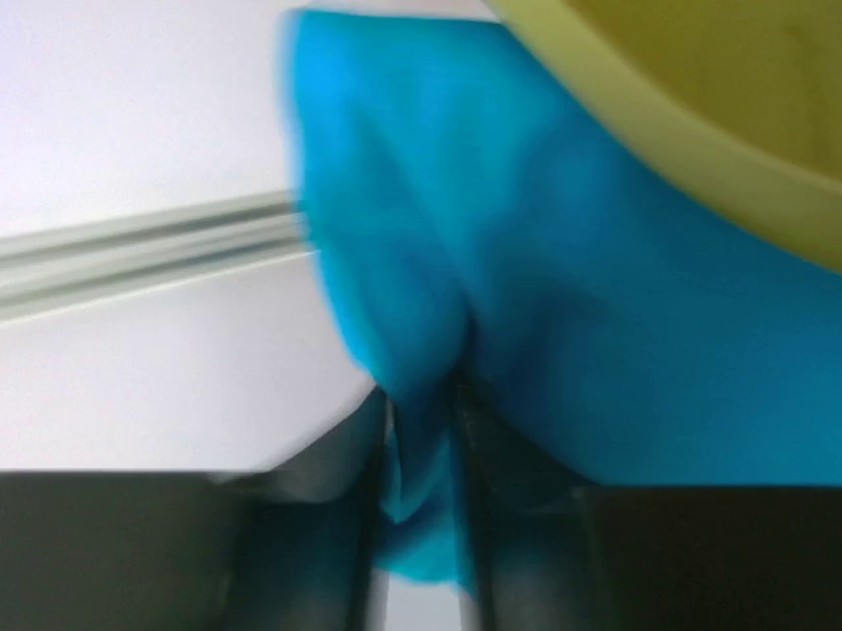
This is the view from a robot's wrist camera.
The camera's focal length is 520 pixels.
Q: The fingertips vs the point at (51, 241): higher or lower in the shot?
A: In the shot, the fingertips appear lower than the point at (51, 241).
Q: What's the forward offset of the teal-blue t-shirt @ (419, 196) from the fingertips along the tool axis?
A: 44 mm more.
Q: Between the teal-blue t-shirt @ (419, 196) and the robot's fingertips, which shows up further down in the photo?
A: The robot's fingertips are further down in the photo.
